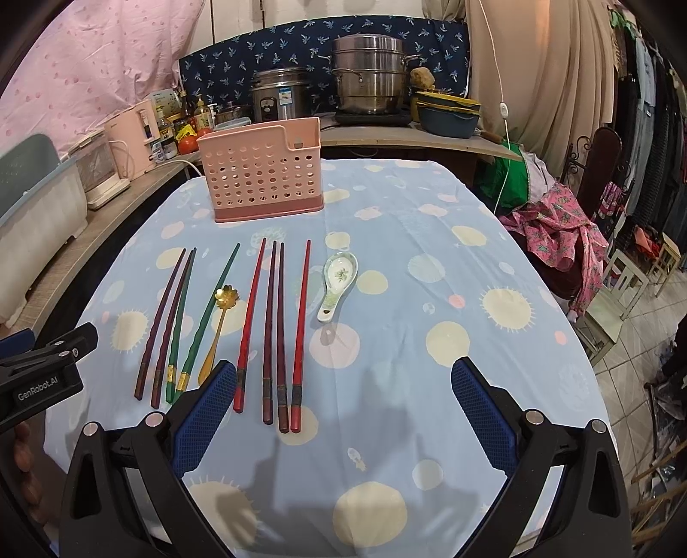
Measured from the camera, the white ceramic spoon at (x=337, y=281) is 11.6 in away.
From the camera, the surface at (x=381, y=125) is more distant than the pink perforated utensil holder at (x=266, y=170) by 18.9 in.
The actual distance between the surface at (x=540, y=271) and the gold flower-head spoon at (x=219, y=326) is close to 37.6 in.
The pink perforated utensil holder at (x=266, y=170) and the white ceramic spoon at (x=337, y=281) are 8.2 in apart.
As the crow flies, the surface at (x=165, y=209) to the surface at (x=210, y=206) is 5.3 in.
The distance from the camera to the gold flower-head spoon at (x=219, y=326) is 10.0 in.
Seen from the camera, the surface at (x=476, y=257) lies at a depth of 12.7 in.
